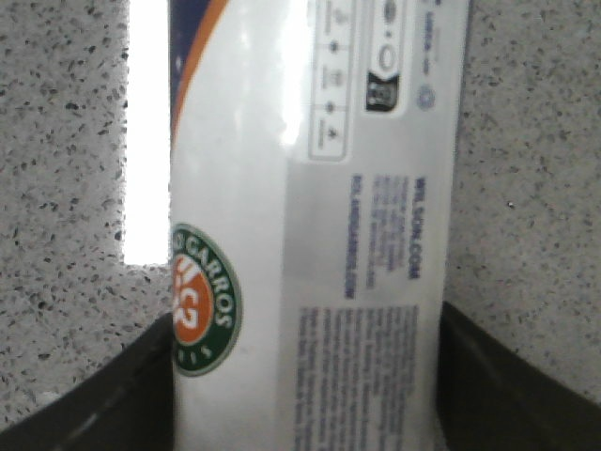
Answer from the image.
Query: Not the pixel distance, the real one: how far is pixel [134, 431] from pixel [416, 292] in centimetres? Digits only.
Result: 5.8
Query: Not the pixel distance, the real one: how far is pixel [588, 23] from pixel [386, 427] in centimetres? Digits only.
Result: 17.1
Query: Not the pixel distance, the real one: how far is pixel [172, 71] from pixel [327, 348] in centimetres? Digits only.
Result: 6.1
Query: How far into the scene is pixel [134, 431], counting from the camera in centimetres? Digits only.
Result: 6.6
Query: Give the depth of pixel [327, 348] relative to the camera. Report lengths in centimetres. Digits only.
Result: 8.9
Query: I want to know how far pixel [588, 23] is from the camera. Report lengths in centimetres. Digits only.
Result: 17.8
